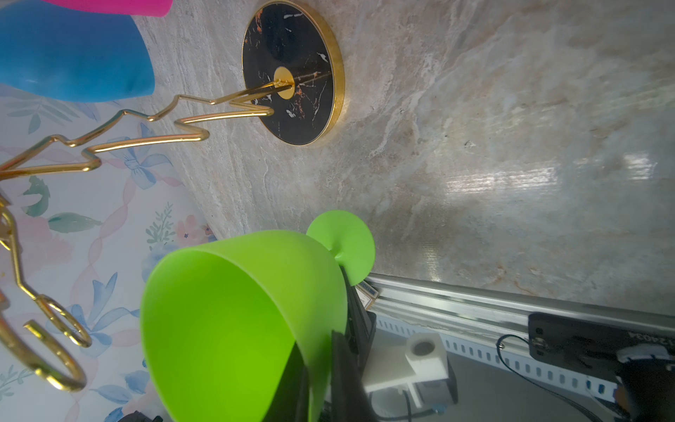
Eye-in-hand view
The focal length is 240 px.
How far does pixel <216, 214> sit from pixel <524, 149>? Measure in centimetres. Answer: 67.1 cm
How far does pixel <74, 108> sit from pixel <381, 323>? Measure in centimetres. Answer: 85.5 cm
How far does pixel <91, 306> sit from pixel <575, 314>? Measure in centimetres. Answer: 91.0 cm
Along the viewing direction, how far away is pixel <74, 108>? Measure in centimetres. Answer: 57.6 cm
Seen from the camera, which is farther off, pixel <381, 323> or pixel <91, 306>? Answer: Pixel <91, 306>
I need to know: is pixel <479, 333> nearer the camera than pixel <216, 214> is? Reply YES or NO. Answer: YES
